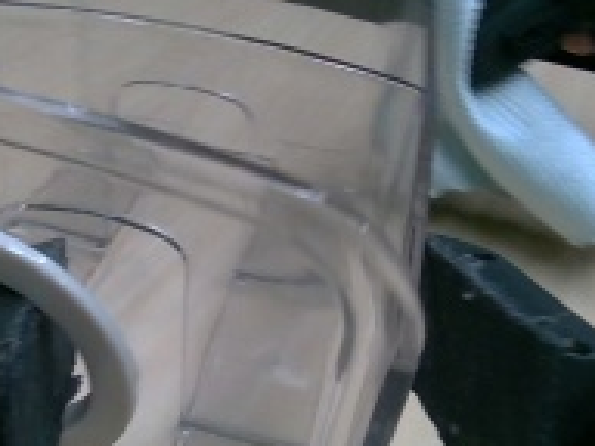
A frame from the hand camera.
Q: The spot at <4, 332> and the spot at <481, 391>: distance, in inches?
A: About 2.3 in.
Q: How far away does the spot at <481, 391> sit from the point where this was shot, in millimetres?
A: The depth is 88 mm.
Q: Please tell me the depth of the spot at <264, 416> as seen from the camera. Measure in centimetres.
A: 22.3 cm from the camera.
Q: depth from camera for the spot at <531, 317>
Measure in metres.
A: Approximately 0.082 m.
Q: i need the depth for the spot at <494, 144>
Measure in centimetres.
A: The camera is 28.7 cm from the spot at <494, 144>.
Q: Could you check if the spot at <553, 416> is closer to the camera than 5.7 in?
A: yes
